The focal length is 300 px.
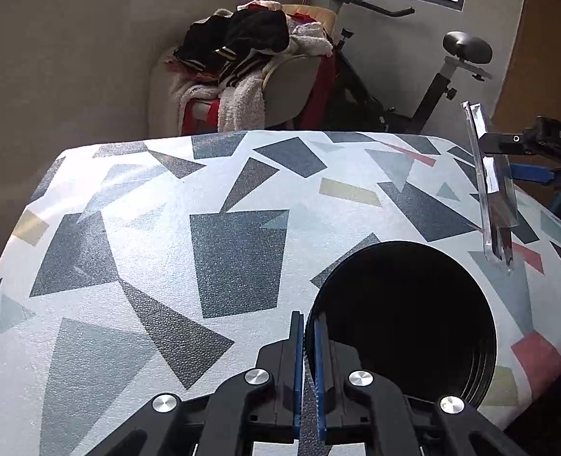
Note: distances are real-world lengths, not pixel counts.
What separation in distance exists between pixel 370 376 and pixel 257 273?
0.21 m

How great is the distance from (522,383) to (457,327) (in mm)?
176

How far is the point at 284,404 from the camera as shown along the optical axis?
6.7 cm

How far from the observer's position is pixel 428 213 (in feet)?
1.26

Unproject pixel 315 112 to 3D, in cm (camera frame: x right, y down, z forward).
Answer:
(12.7, -44.1, 106.7)

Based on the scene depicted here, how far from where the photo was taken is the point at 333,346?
9.3 cm

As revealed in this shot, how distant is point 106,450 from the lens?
0.143 ft

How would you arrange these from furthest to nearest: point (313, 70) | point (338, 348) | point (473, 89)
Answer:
point (473, 89) > point (313, 70) > point (338, 348)

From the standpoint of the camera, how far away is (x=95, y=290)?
9.47 inches

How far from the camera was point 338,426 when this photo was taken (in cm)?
5.9

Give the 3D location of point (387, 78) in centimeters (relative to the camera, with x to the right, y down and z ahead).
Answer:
(51.2, -74.9, 127.7)

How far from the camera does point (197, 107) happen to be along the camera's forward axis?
0.91 meters

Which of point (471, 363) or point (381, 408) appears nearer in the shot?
point (381, 408)

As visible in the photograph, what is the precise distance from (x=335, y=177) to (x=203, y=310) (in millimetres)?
288

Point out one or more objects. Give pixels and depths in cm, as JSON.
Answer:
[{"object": "black bin", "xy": [405, 318], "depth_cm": 13.2}, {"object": "desk", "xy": [139, 260], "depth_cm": 27.7}]

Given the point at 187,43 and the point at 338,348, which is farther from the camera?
the point at 187,43

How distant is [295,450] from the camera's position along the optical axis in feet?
0.51

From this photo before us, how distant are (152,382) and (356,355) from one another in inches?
6.63
